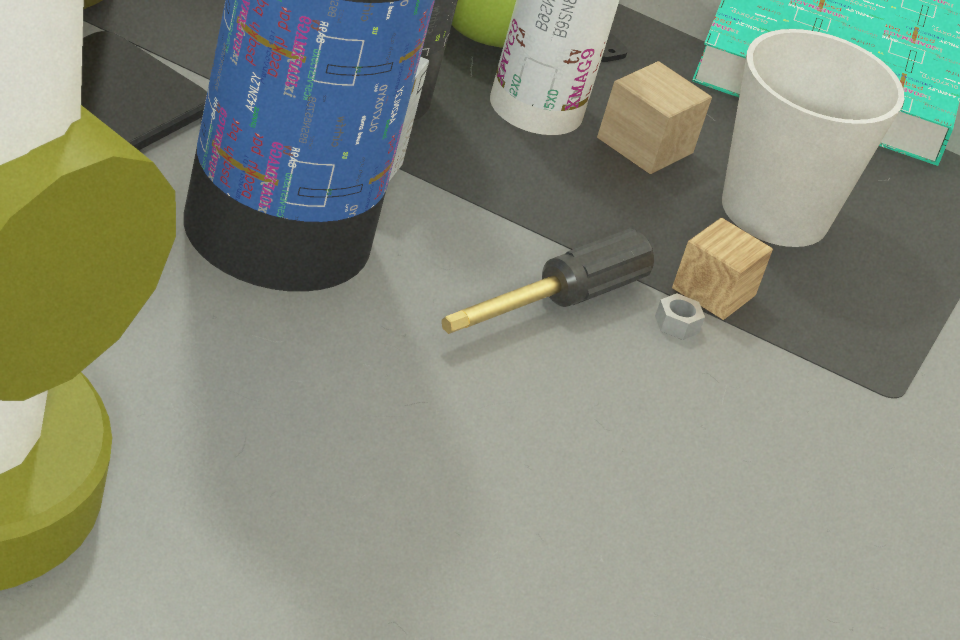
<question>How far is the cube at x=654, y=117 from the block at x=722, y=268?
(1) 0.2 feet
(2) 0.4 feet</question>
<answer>2</answer>
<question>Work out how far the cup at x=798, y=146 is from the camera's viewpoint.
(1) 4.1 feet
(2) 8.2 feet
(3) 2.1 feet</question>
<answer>1</answer>
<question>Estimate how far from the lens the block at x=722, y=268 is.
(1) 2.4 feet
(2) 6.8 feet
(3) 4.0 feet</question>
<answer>3</answer>
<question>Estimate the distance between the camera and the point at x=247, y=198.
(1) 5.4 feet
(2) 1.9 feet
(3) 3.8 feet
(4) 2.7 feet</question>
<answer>3</answer>
